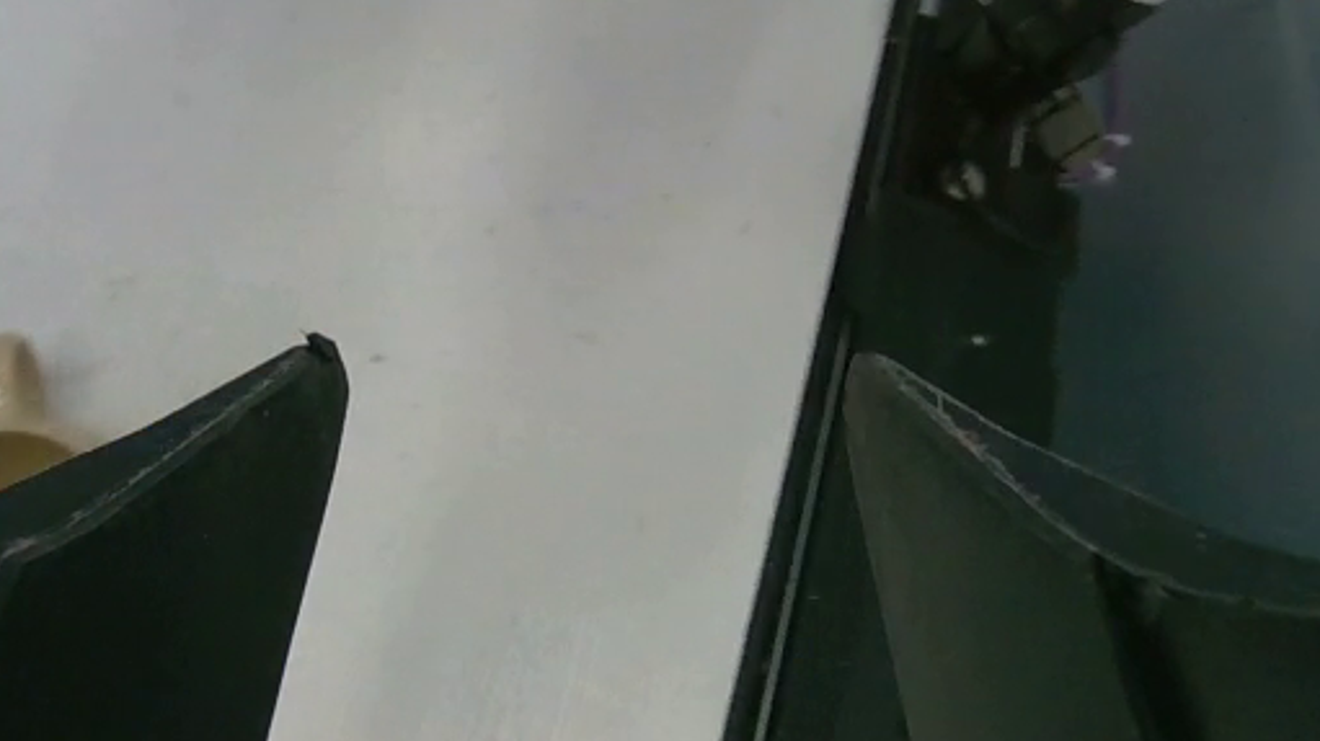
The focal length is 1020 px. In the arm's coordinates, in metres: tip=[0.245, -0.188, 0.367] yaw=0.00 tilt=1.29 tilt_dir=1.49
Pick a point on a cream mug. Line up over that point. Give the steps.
Cream mug: at (11, 440)
Spot straight below the gripper: (410, 574)
Error right in the image ≈ -0.157 m
Error up in the image ≈ 0.037 m
Image right, in the arm's axes = (cos(yaw), sin(yaw)) = (cos(0.00), sin(0.00)) = (1.000, 0.000)
Image up, in the arm's axes = (-sin(yaw), cos(yaw)) = (0.000, 1.000)
Move = error right * image right + error up * image up = -0.157 * (1.000, 0.000) + 0.037 * (0.000, 1.000) = (-0.157, 0.037) m
New position = tip + move = (0.245, -0.188) + (-0.157, 0.037) = (0.088, -0.151) m
Distance to move = sqrt((-0.157)^2 + 0.037^2) = 0.161 m
Lined up to begin with (within 0.02 m)? 0.161 >= 0.02, so no
